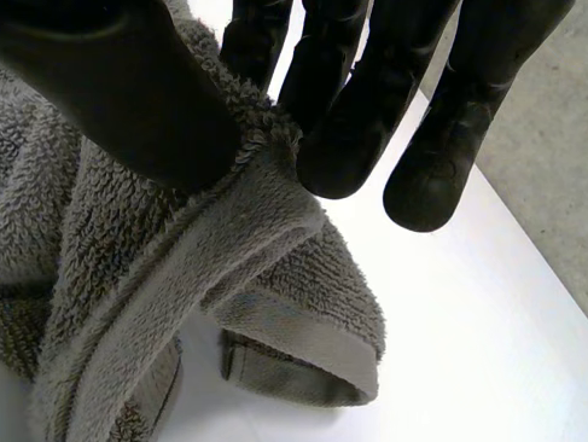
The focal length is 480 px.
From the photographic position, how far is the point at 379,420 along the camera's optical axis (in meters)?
0.263

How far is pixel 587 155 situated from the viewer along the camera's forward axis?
58.7 centimetres

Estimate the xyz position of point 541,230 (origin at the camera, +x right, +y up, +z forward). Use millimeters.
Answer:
(321, -12, 631)

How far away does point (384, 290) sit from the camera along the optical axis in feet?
1.095

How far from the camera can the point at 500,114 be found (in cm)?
63.3

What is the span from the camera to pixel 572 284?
2.042 feet

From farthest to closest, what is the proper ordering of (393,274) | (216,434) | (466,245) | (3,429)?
1. (466,245)
2. (393,274)
3. (216,434)
4. (3,429)

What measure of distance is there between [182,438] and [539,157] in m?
0.583

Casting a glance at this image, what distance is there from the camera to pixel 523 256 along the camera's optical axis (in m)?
0.580

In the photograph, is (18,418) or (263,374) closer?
(18,418)

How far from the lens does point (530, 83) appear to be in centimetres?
60.7

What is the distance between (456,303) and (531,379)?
0.098m

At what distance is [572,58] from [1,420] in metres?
0.654

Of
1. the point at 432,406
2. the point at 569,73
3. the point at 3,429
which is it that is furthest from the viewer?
the point at 569,73

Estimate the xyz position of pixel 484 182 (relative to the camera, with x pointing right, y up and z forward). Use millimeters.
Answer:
(252, 50, 643)

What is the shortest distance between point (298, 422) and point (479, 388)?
18.1cm

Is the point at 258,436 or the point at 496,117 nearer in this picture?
the point at 258,436

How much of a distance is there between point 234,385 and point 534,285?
0.449 metres

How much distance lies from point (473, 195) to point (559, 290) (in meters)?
0.165

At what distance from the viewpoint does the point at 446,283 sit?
40.3 cm

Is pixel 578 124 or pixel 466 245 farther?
pixel 578 124

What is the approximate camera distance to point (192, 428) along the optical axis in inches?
7.47

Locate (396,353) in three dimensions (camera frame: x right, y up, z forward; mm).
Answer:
(65, -84, 304)
